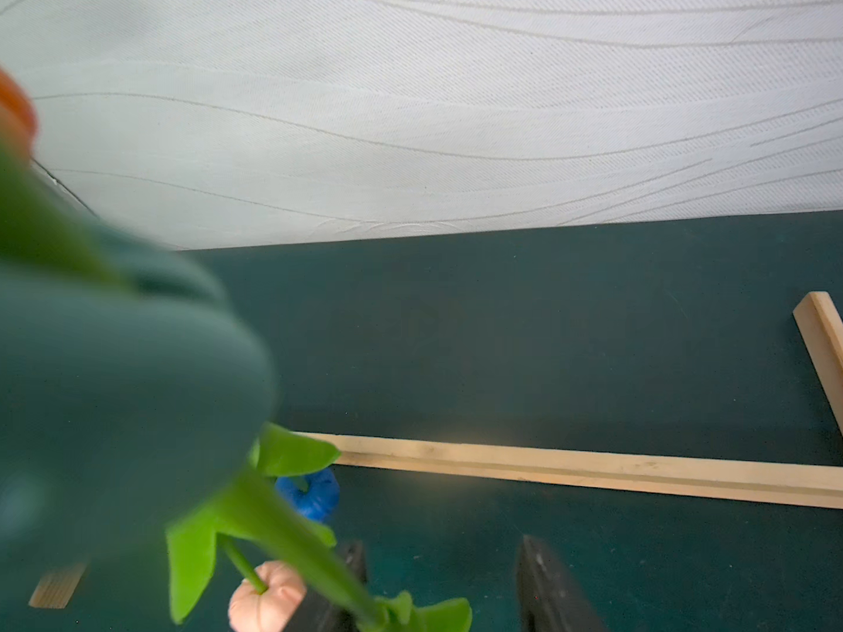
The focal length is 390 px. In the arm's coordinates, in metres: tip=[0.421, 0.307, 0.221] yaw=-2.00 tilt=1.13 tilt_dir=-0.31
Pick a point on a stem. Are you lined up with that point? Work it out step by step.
Stem: pixel (332, 587)
Where the gripper would land if lowered straight down: (513, 627)
Offset right in the picture ≈ -0.011 m
Offset up in the picture ≈ -0.007 m, after correcting for the viewing angle (in raw pixels, the point is above the landing spot)
Picture right, in the arm's axes = (cos(yaw), sin(yaw)) = (cos(-2.00), sin(-2.00)) = (-0.416, -0.909)
Picture up, in the arm's axes = (-sin(yaw), cos(yaw)) = (0.909, -0.416)
Move = offset right × picture right + offset up × picture up = -0.011 × (-0.416, -0.909) + (-0.007) × (0.909, -0.416) = (-0.002, 0.013) m
New position = tip + move = (0.421, 0.307) + (-0.002, 0.013) = (0.419, 0.320) m
Distance to move = √((-0.002)² + 0.013²) = 0.013 m
Lined up (within 0.02 m)? 0.013 < 0.02, so yes
